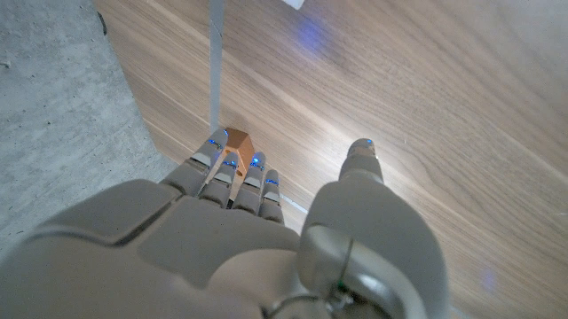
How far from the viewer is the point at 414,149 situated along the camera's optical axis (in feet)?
0.825

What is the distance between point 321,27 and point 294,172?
27.0 cm

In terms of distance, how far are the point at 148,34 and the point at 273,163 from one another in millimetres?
306

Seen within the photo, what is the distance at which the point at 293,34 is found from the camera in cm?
21.8

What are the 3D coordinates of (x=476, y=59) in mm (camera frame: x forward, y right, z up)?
(164, 163, 81)

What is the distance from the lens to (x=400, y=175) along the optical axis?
0.957ft

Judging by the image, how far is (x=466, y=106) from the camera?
19.1cm

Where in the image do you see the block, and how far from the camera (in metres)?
(236, 141), 0.382 metres

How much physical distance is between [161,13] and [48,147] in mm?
366

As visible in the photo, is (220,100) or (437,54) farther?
(220,100)

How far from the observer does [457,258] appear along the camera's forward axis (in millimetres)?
378

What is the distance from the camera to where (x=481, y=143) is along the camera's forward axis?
8.23 inches

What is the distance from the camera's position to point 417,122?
0.225 m

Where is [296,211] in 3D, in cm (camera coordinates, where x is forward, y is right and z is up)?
(58.4, 5.0, -12.9)

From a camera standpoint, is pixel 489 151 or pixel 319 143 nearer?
pixel 489 151

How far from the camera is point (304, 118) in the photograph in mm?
300

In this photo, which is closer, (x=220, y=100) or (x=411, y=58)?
(x=411, y=58)

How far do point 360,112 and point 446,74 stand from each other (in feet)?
0.283
